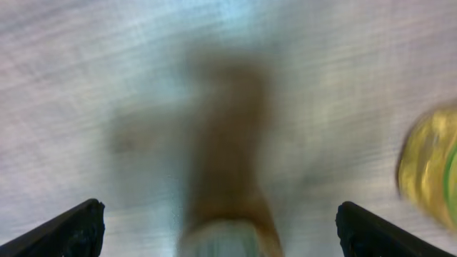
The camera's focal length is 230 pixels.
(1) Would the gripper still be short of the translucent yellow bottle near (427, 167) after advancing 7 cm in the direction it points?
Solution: no
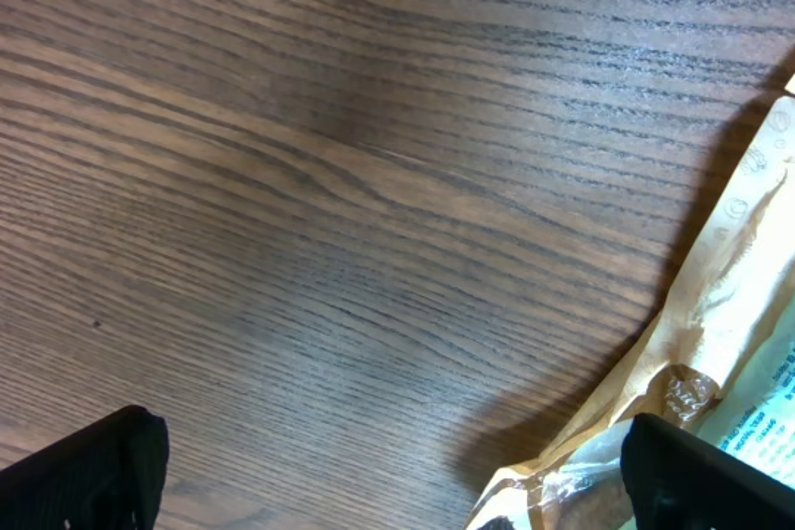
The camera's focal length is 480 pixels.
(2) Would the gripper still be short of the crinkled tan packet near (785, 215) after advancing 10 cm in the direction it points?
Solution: no
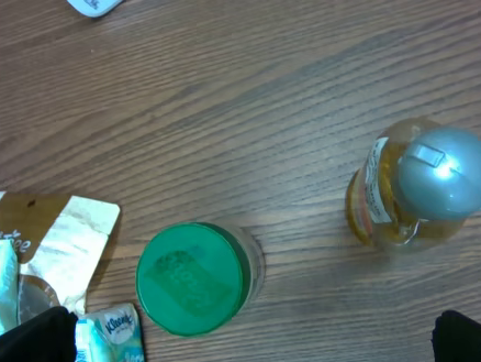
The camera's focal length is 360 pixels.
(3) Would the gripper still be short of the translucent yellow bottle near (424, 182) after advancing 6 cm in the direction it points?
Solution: no
